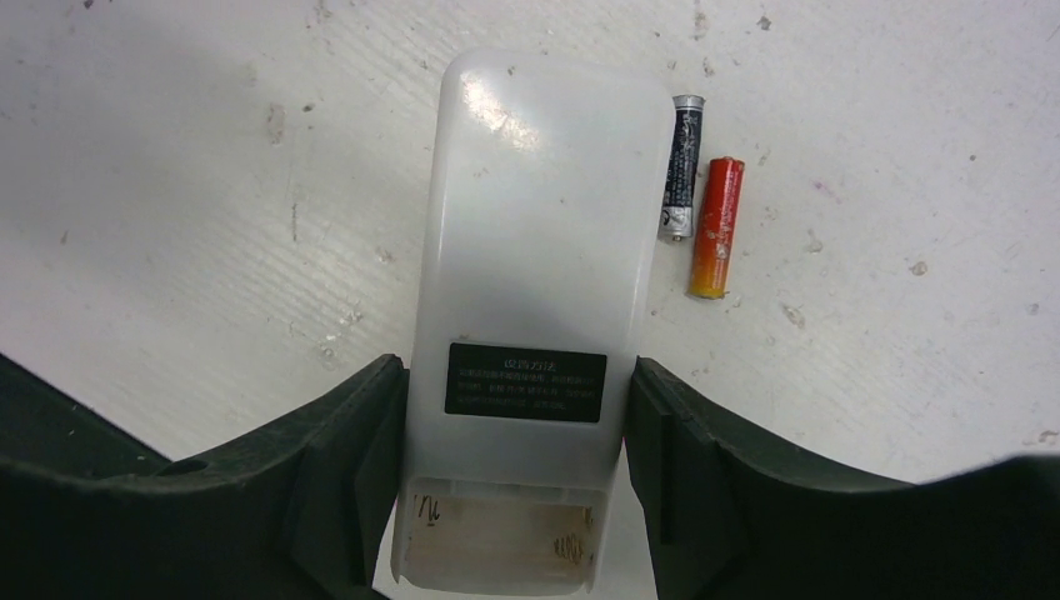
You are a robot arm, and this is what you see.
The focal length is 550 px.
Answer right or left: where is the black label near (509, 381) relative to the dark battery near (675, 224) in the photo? Left.
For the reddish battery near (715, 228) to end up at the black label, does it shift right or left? Left.
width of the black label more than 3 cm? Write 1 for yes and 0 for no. 0
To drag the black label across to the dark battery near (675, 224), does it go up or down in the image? Up.
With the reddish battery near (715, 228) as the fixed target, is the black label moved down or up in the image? Up.
